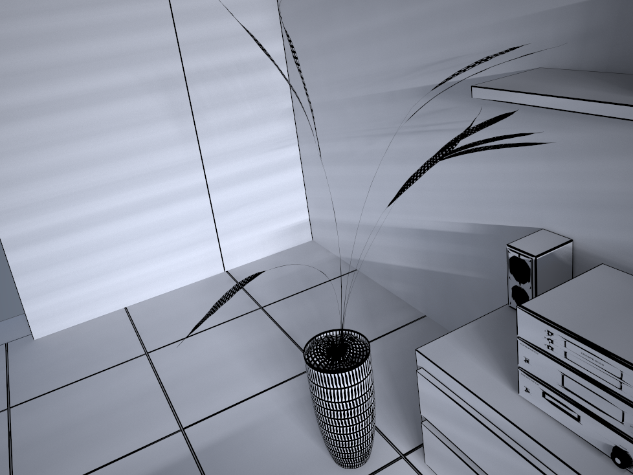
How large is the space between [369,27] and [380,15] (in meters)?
0.11

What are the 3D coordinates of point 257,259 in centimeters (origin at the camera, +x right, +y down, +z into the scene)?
(-36, 13, 354)

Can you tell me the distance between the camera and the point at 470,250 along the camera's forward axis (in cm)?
231

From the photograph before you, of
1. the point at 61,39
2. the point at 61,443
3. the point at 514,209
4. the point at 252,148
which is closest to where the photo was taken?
the point at 514,209

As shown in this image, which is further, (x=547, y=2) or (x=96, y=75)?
(x=96, y=75)

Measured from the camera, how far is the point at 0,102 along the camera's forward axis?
8.52ft

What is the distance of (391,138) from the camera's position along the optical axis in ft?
8.32

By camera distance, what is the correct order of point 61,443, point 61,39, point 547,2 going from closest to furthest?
point 547,2
point 61,443
point 61,39

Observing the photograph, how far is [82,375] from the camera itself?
2.71 metres

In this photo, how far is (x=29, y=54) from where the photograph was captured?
102 inches

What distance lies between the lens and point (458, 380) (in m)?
1.67

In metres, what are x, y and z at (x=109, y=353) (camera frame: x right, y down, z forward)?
(-1.01, 0.56, 2.84)

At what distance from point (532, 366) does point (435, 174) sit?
1036 millimetres

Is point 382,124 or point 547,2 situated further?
point 382,124

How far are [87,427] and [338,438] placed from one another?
110 cm

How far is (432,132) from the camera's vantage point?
2.27m

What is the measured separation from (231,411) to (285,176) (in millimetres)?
1527

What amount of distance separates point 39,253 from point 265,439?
5.10ft

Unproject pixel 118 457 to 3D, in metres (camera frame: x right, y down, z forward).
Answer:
(-0.74, 0.81, 2.21)

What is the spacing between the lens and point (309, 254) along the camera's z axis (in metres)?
3.51

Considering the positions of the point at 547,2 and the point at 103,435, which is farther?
the point at 103,435

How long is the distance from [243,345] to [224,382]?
0.86 feet

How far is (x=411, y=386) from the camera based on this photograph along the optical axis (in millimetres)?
2348
